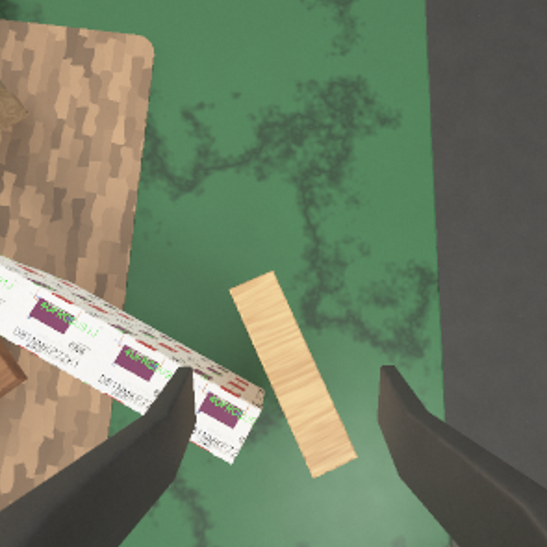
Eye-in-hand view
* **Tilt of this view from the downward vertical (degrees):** 11
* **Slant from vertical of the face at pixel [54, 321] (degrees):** 90
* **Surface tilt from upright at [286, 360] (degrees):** 90
